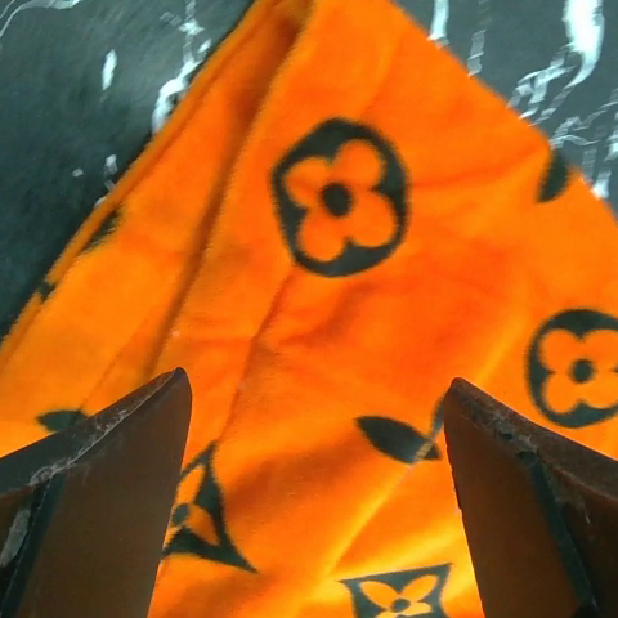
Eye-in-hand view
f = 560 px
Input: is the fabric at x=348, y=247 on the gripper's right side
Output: yes
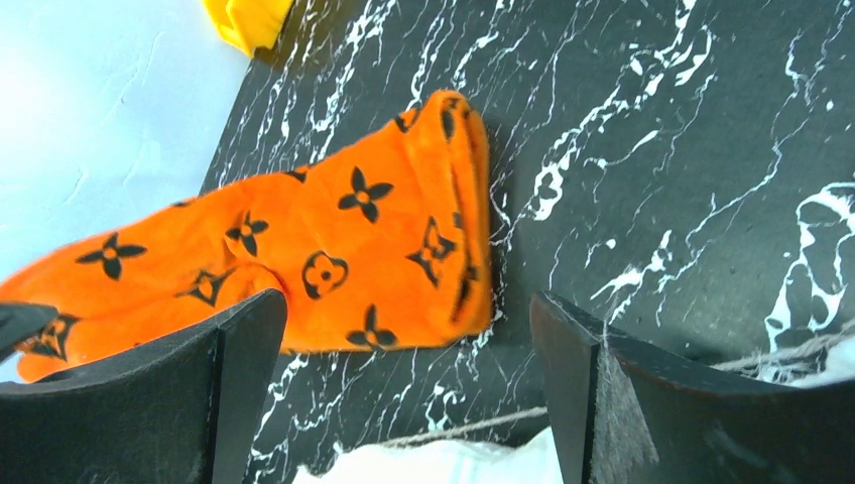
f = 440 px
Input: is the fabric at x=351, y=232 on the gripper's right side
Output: no
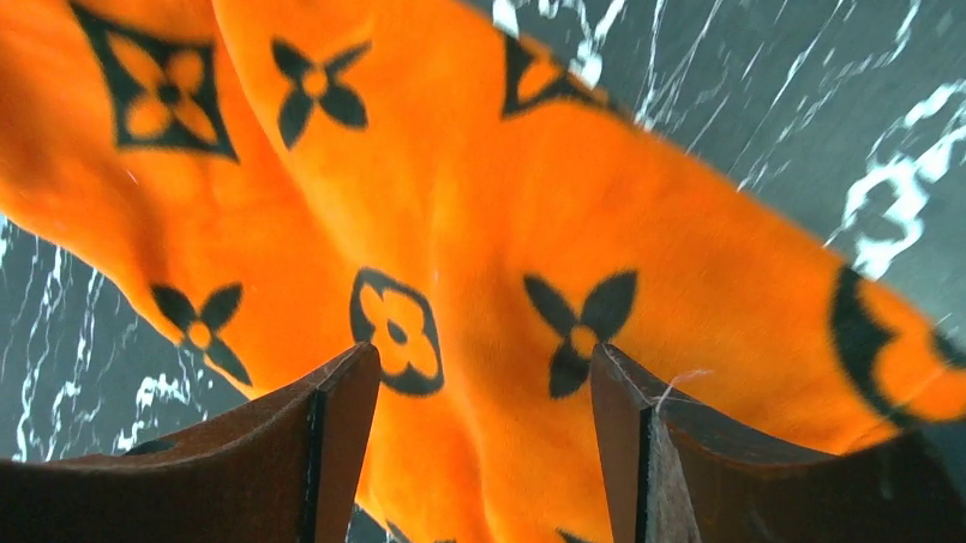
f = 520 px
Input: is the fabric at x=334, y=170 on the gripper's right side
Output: no
